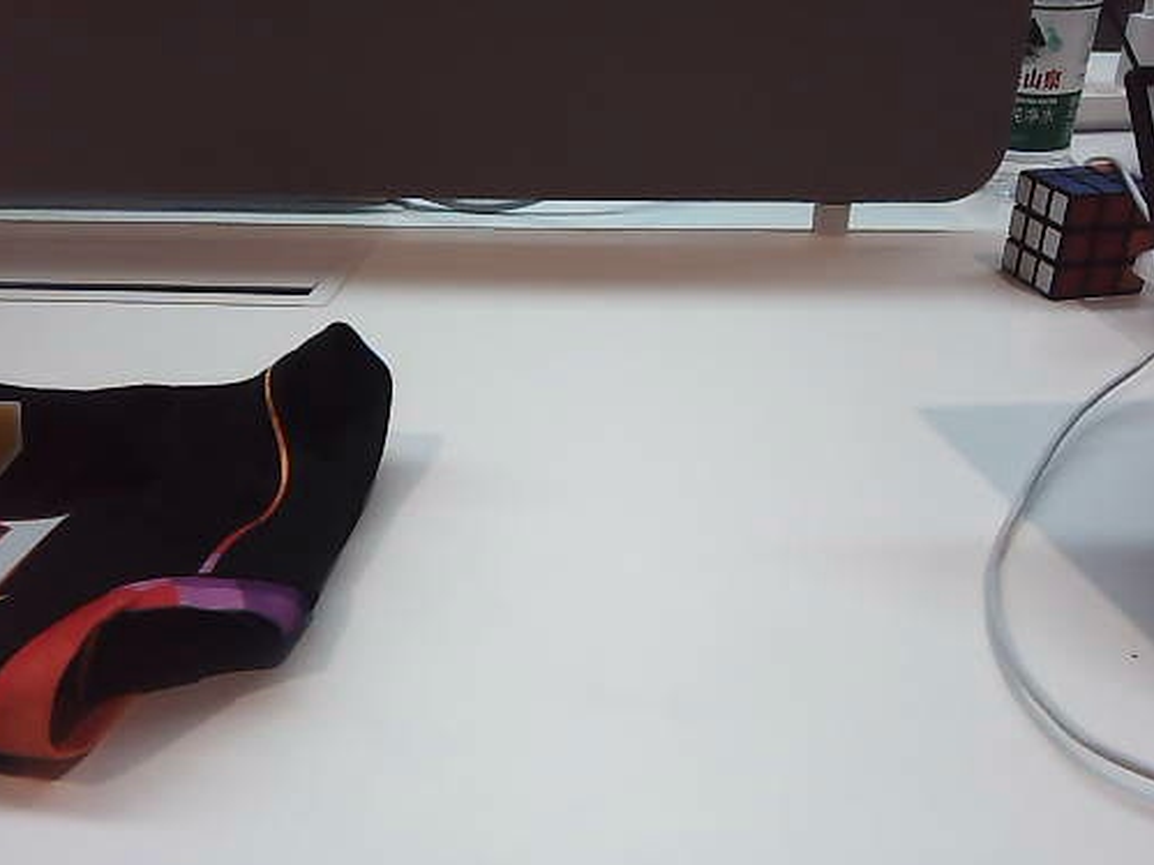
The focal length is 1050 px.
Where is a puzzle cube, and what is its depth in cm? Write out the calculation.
Pixel: (1078, 229)
Opposite edges: (1077, 167), (1077, 296)
Size in the image = 296 - 167 = 129 px
True size: about 8.2 cm
Distance = focal length * true size / size in the image = 1050 * 8.2 / 129 = 66.7 cm
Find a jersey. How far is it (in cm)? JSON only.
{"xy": [51, 554], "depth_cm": 37.3}
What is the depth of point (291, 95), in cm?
69.7
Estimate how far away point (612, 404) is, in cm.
50.9
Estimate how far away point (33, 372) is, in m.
0.532
